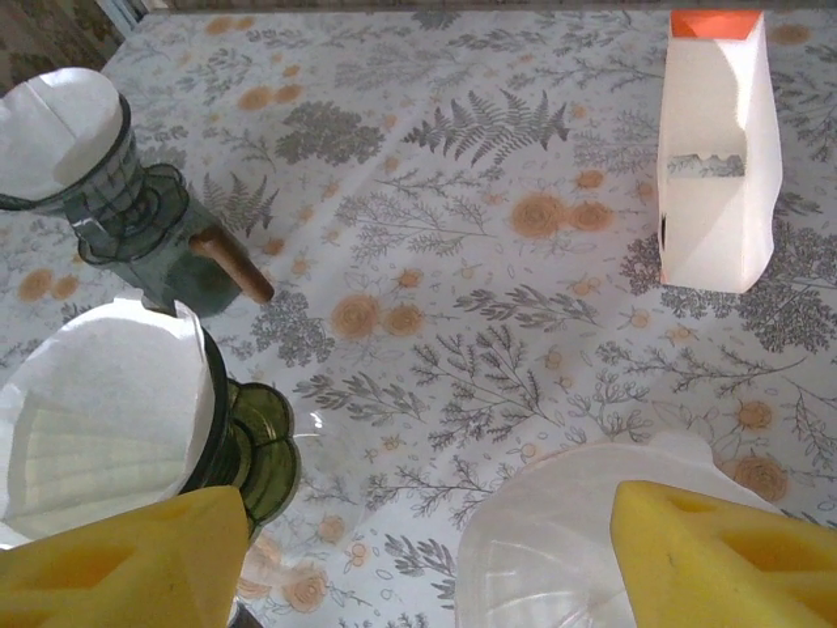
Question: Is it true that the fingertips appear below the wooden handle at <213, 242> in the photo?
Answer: yes

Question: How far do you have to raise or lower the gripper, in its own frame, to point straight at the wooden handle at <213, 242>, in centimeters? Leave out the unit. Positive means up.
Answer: -4

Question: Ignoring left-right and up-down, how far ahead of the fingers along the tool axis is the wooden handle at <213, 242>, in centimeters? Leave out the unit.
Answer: 29

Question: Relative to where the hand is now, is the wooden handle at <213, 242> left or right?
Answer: left

